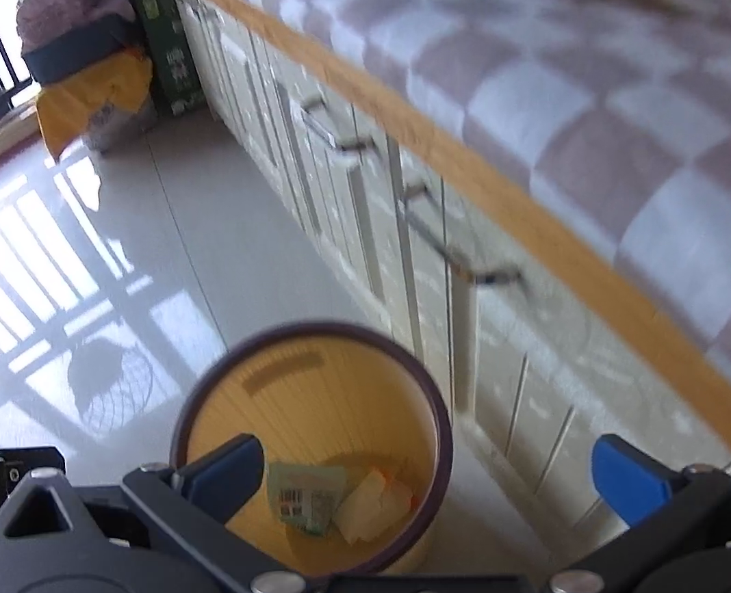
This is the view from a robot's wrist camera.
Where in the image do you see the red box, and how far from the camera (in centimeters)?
not in the image
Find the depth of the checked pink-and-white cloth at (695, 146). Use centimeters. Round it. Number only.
14
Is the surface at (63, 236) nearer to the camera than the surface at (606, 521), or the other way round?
surface at (606, 521)
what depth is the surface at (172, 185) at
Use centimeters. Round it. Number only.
115
